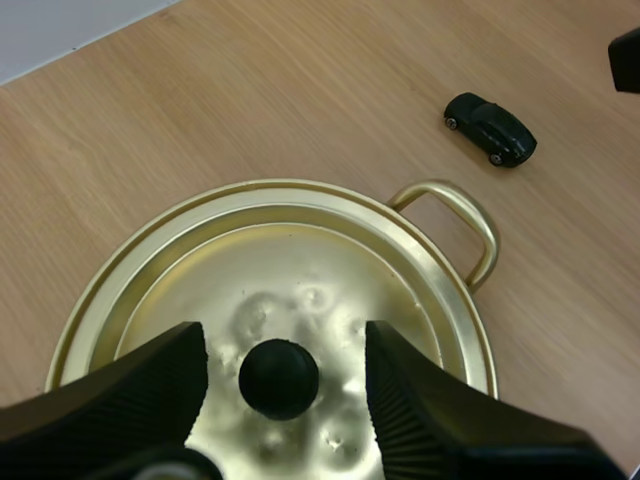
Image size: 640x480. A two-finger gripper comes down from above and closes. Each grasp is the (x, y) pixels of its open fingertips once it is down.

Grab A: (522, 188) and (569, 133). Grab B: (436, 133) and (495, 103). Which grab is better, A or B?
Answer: B

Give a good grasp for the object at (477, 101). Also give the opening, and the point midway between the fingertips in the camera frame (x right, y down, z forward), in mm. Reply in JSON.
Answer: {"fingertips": [[458, 161], [508, 108]], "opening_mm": 67, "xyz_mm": [115, -77, 283]}

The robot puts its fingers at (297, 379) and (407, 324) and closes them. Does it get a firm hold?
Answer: No

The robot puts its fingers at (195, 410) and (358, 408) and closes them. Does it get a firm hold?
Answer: Yes

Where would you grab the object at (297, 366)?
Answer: [[218, 417], [338, 353]]

